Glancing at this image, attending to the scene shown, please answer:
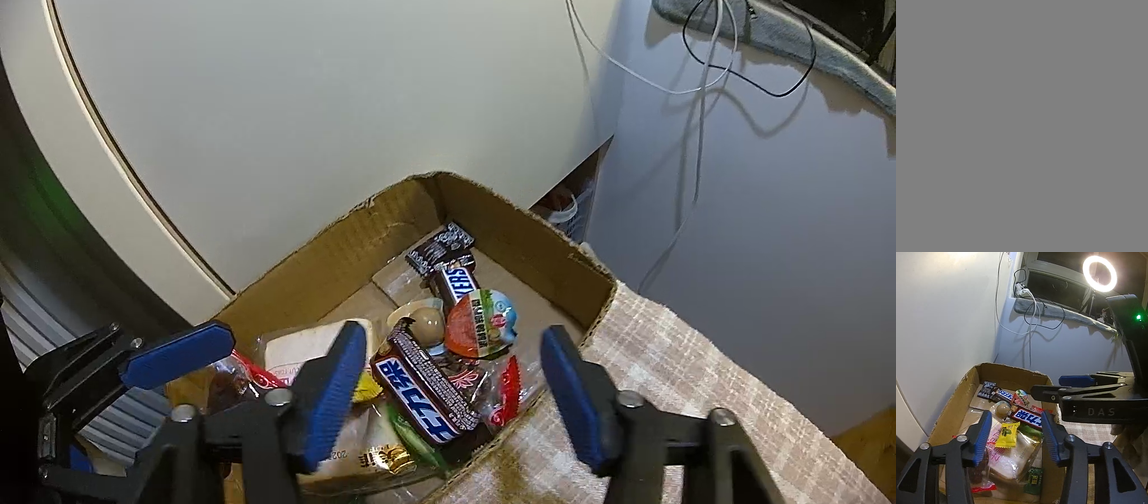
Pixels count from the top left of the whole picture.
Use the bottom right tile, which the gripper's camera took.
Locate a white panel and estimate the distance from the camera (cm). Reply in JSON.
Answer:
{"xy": [934, 312], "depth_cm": 12.8}

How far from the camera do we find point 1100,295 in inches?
42.46

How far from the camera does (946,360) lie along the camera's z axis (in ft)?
0.662

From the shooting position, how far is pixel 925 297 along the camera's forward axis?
100 millimetres

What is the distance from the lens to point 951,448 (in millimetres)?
63

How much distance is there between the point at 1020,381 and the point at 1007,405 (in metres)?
0.078

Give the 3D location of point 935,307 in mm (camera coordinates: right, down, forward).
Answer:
(-114, -95, 126)

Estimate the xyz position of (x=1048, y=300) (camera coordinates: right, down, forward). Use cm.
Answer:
(30.2, -84.4, 123.8)

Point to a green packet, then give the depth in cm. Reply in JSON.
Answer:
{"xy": [1033, 480], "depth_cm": 15.0}

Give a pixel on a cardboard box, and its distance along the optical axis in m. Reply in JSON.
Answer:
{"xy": [955, 399], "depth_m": 0.197}

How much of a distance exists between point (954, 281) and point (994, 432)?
24.4 centimetres

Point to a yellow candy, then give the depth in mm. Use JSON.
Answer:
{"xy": [1007, 434], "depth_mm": 165}

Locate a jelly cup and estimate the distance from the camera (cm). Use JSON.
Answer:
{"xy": [1021, 398], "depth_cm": 25.2}

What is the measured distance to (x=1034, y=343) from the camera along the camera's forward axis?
70.6 centimetres

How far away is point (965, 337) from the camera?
26.1 cm

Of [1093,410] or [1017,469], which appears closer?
[1093,410]

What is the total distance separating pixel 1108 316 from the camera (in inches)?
43.57

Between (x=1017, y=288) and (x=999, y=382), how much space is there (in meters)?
0.669

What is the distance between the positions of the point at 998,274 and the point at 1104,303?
4.565 ft

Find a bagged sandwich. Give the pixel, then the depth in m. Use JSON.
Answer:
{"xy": [1010, 461], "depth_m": 0.148}

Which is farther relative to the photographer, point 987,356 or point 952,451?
point 987,356

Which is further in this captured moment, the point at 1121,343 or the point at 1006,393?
the point at 1121,343

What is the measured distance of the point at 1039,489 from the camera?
5.58 inches
